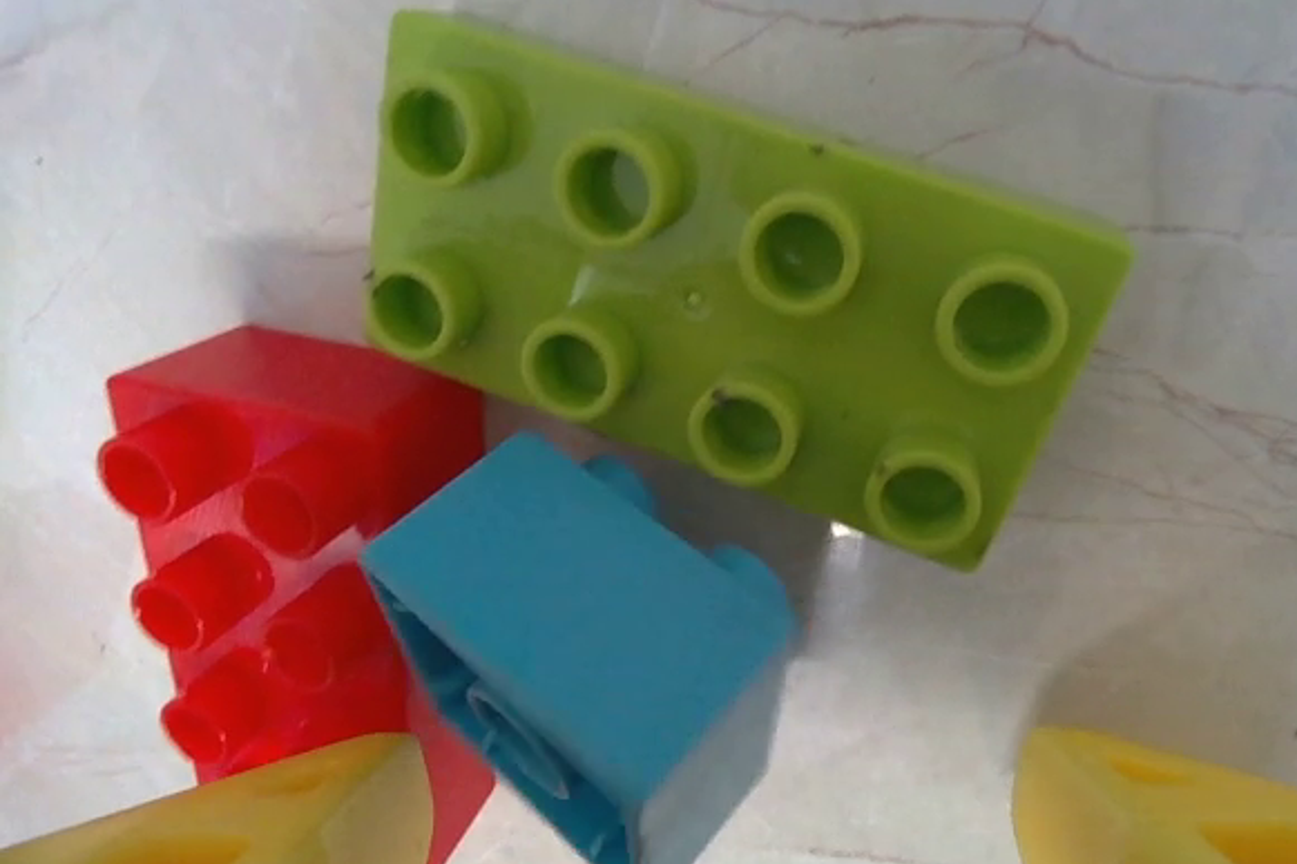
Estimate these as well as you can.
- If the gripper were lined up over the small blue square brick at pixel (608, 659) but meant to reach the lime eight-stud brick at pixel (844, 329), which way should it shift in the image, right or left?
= right
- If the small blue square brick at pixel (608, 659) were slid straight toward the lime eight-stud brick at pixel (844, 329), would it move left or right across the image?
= right
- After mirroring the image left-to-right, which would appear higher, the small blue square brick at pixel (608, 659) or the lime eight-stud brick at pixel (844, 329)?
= the lime eight-stud brick
